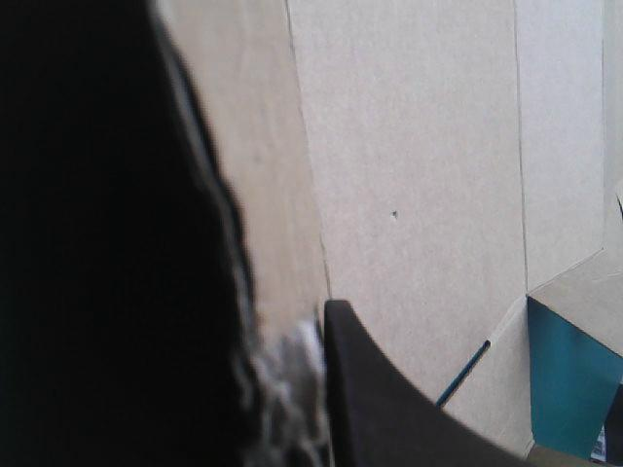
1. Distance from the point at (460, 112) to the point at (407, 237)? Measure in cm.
6.6
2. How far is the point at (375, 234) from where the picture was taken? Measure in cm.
16.6
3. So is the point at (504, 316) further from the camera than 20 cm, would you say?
Yep
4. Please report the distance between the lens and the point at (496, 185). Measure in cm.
24.8
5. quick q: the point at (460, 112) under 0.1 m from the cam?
Nope
